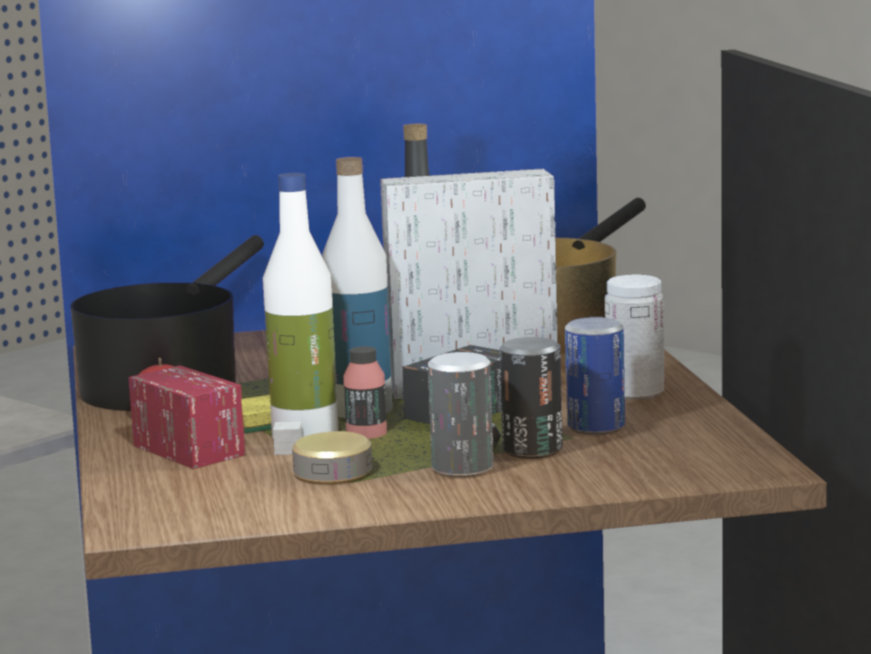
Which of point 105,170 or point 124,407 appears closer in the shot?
point 124,407

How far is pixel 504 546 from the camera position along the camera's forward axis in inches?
121.22

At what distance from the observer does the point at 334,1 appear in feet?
9.330

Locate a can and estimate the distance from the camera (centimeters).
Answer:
(595, 375), 227.2 centimeters

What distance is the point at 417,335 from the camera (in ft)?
8.033

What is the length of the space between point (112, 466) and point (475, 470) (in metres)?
0.408

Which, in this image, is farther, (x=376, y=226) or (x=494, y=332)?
(x=376, y=226)

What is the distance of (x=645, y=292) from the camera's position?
239.0 cm

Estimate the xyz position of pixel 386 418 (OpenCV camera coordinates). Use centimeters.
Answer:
(-5.7, 10.4, 232.6)

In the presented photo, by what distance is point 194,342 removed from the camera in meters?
2.450

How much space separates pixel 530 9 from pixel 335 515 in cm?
108.4

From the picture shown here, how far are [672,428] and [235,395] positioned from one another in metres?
0.495

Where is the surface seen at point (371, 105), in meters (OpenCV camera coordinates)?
(-0.091, -0.314, 2.887)

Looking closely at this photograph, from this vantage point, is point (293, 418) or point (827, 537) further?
point (827, 537)

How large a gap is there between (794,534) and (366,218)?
780mm

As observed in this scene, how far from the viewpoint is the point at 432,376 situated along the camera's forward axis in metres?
2.146

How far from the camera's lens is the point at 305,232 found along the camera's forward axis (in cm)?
226.7

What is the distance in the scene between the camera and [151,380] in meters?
2.276
